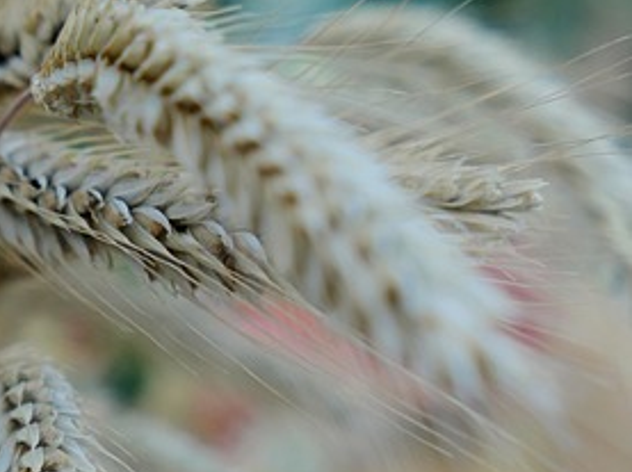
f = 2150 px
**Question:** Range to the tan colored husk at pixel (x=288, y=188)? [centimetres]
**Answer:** roughly 23.4 cm

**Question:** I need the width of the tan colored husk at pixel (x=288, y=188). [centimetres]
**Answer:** roughly 1.5 cm

